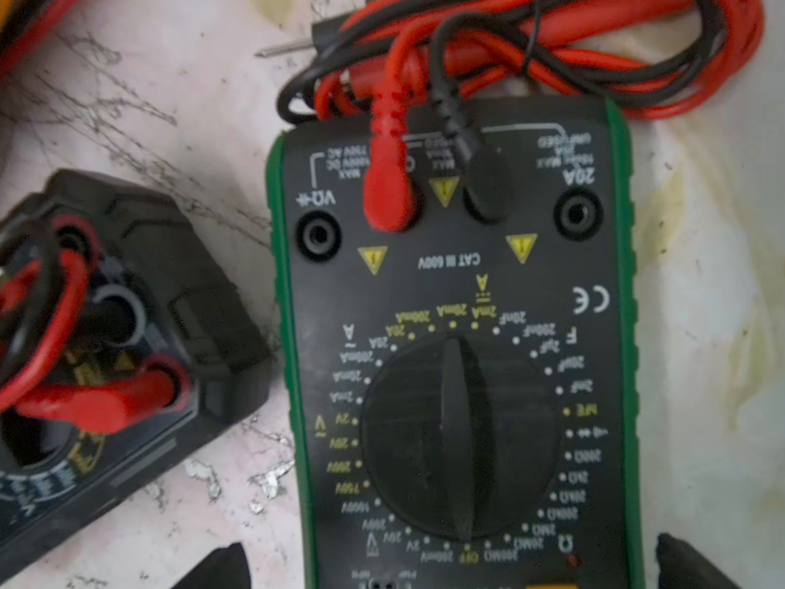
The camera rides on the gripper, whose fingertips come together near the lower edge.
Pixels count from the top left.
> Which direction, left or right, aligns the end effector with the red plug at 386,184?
left
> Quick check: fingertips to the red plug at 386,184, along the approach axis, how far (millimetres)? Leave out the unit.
24
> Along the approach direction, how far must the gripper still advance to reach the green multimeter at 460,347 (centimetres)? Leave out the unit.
1.8
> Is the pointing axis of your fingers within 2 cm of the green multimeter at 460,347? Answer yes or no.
No.
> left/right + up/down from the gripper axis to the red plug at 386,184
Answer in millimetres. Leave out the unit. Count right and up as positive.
[-12, 72]
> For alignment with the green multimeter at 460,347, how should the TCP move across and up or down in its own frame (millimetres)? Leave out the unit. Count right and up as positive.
[3, 41]
